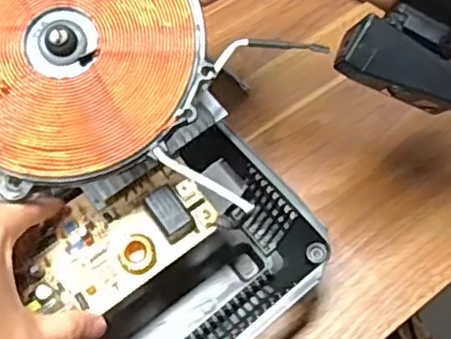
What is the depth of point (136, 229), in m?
0.360
